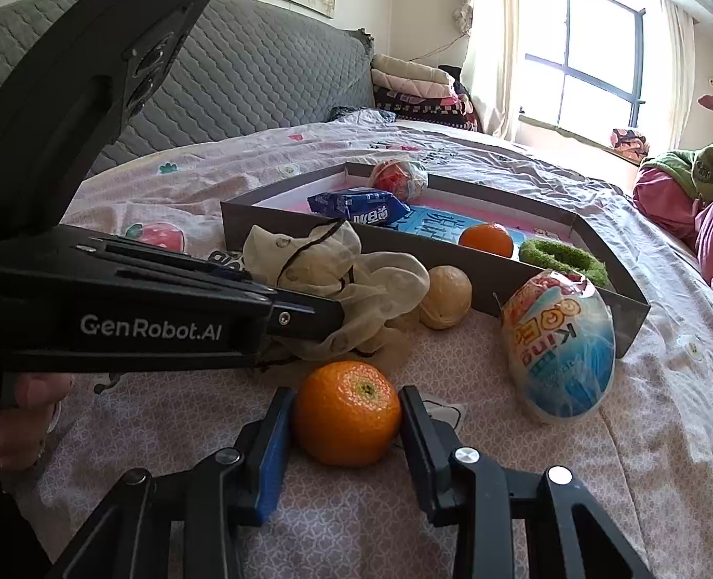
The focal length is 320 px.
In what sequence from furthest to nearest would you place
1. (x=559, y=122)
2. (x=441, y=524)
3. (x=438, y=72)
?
(x=559, y=122) > (x=438, y=72) > (x=441, y=524)

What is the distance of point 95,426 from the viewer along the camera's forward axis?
9.2 cm

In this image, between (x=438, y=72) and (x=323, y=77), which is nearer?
(x=323, y=77)

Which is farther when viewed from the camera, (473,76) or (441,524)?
(473,76)

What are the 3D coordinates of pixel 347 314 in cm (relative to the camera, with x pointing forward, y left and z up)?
(13.2, 0.4, -1.0)

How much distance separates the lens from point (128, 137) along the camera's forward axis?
1.753 ft

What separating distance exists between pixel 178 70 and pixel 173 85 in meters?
0.050

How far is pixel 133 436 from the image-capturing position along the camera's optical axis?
0.094 m

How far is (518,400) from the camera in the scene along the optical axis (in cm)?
12.2

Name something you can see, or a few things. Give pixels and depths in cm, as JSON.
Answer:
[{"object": "egg-shaped packet", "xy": [557, 347], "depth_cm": 9.9}, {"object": "loose orange", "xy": [347, 412], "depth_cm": 9.4}]

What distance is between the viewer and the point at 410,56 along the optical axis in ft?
7.271

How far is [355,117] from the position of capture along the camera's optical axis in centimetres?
95.3

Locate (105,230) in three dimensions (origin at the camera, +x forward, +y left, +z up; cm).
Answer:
(23.7, 24.4, 6.3)

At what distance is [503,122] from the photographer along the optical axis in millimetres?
2154

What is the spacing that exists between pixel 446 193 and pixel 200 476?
0.371m

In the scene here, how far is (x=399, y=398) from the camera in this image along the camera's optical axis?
0.355 feet

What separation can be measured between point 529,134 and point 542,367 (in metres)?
2.957

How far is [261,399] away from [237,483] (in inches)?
2.17
